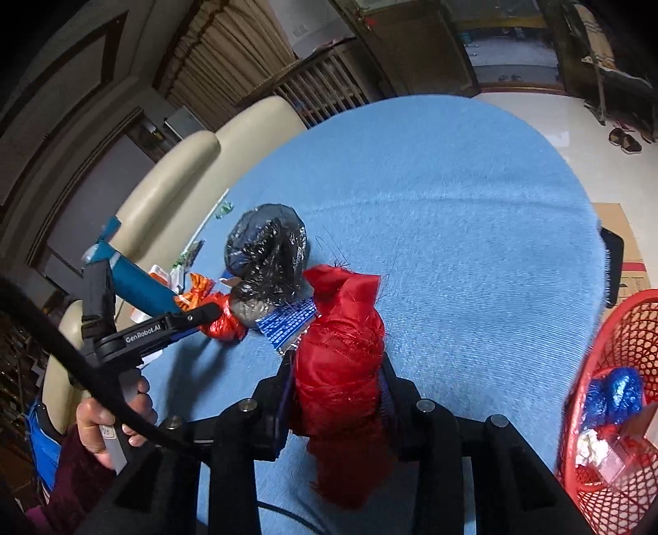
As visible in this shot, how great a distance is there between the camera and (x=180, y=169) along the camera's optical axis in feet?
2.068

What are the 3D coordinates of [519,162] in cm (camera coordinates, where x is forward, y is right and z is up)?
(19.5, 20.6, 13.9)

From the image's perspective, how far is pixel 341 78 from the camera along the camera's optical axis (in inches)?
58.42

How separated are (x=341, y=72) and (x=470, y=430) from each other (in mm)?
2205

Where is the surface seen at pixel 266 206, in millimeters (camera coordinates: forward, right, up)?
(235, -65, 82)

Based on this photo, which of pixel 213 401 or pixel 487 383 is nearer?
pixel 487 383

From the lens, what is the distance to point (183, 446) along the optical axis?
2.16 inches

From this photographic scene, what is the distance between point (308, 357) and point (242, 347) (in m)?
0.198

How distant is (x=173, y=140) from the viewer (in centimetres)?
297.5

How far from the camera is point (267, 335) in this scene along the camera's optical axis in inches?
8.55

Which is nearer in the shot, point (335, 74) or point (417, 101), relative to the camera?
point (417, 101)

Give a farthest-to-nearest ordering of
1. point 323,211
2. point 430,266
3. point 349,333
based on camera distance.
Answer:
1. point 323,211
2. point 430,266
3. point 349,333

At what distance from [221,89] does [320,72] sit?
79.01 inches

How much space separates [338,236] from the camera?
0.284 m

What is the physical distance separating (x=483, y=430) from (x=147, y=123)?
4.777m

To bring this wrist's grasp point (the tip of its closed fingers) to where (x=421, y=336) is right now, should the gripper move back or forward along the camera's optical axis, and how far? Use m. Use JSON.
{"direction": "forward", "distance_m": 0.043}

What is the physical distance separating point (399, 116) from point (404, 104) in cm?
7.3

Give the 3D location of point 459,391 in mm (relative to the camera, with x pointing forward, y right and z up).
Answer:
(136, 80, -64)

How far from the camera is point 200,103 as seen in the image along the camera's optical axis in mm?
2703

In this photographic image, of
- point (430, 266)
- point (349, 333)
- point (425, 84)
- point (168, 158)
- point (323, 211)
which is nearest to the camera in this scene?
point (349, 333)

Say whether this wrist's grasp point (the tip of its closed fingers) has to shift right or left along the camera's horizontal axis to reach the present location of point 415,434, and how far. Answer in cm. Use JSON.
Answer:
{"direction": "right", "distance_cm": 2.4}

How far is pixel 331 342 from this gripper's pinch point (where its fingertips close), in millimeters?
31

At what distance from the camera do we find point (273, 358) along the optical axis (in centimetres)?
23.6

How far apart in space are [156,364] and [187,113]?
4276mm

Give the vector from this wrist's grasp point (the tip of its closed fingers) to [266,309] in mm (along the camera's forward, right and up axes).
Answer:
(106, -64, 18)

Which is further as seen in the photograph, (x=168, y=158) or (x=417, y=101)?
(x=168, y=158)

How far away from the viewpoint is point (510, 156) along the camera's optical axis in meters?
0.207
